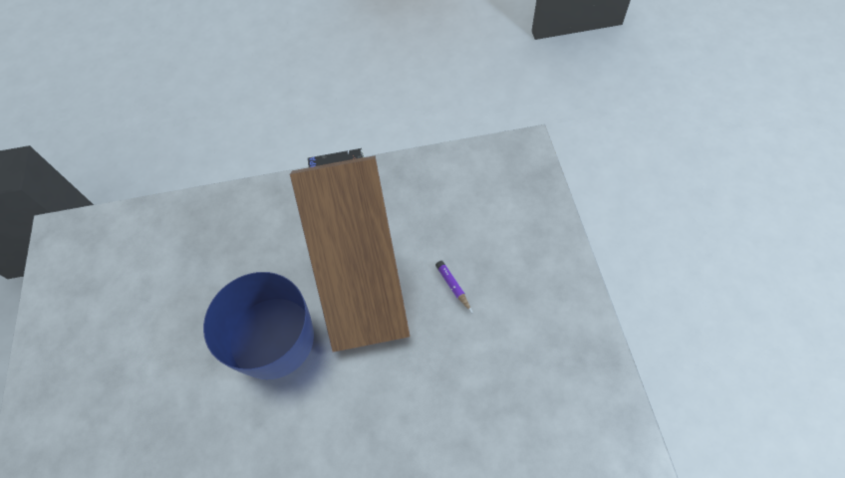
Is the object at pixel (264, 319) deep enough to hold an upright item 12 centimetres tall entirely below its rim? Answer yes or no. No
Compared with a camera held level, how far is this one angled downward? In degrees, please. 62 degrees
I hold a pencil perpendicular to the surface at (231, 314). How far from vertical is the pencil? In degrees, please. 83 degrees
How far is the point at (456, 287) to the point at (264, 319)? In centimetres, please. 28 centimetres
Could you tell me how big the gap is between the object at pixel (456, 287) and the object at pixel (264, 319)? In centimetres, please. 20 centimetres
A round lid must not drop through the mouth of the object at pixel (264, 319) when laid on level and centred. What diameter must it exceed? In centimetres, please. 13 centimetres
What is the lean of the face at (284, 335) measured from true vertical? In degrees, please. 90 degrees
